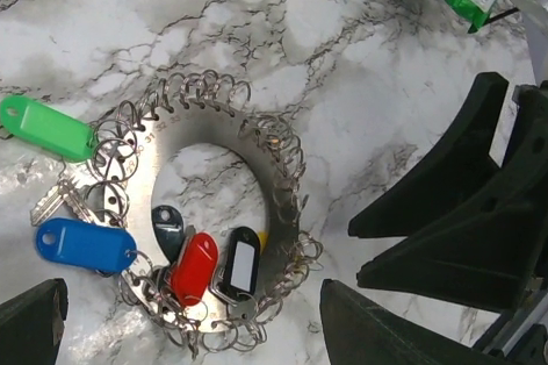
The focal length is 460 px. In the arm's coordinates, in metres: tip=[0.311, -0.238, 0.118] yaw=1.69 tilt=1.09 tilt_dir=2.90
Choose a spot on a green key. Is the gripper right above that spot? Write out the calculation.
Green key: pixel (34, 122)
Spot straight below the gripper: (86, 288)
Error right in the image ≈ -0.031 m
Error up in the image ≈ 0.078 m
Image right, in the arm's axes = (cos(yaw), sin(yaw)) = (cos(1.69), sin(1.69)) = (-0.119, 0.993)
Image up, in the arm's axes = (-sin(yaw), cos(yaw)) = (-0.993, -0.119)
Move = error right × image right + error up × image up = -0.031 × (-0.119, 0.993) + 0.078 × (-0.993, -0.119) = (-0.074, -0.040) m
New position = tip + move = (0.311, -0.238) + (-0.074, -0.040) = (0.237, -0.278) m
Distance to move = √((-0.074)² + (-0.040)²) = 0.084 m
Lined up (within 0.02 m)? 0.084 ≥ 0.02, so no
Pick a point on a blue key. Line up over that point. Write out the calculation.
Blue key: pixel (70, 242)
Spot straight below the gripper: (86, 288)
Error right in the image ≈ -0.012 m
Error up in the image ≈ 0.023 m
Image right, in the arm's axes = (cos(yaw), sin(yaw)) = (cos(1.69), sin(1.69)) = (-0.119, 0.993)
Image up, in the arm's axes = (-sin(yaw), cos(yaw)) = (-0.993, -0.119)
Move = error right × image right + error up × image up = -0.012 × (-0.119, 0.993) + 0.023 × (-0.993, -0.119) = (-0.021, -0.015) m
New position = tip + move = (0.311, -0.238) + (-0.021, -0.015) = (0.290, -0.253) m
Distance to move = √((-0.021)² + (-0.015)²) = 0.026 m
Lined up before moving (within 0.02 m)? 0.026 ≥ 0.02, so no
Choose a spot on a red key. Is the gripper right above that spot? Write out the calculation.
Red key: pixel (193, 271)
Spot straight below the gripper: (86, 288)
Error right in the image ≈ 0.055 m
Error up in the image ≈ 0.008 m
Image right, in the arm's axes = (cos(yaw), sin(yaw)) = (cos(1.69), sin(1.69)) = (-0.119, 0.993)
Image up, in the arm's axes = (-sin(yaw), cos(yaw)) = (-0.993, -0.119)
Move = error right × image right + error up × image up = 0.055 × (-0.119, 0.993) + 0.008 × (-0.993, -0.119) = (-0.014, 0.054) m
New position = tip + move = (0.311, -0.238) + (-0.014, 0.054) = (0.297, -0.184) m
Distance to move = √((-0.014)² + 0.054²) = 0.056 m
Lined up (within 0.02 m)? 0.056 ≥ 0.02, so no
